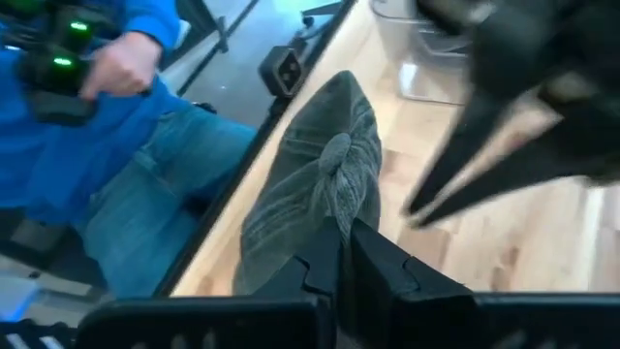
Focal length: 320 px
| 3D dist the point at (506, 284) to the top button at (337, 150) | 19.1 cm |
| closest to lens, the top button at (337, 150) or the point at (543, 195) | the top button at (337, 150) |
| the point at (67, 152) vs the point at (605, 318) nearer | the point at (605, 318) |
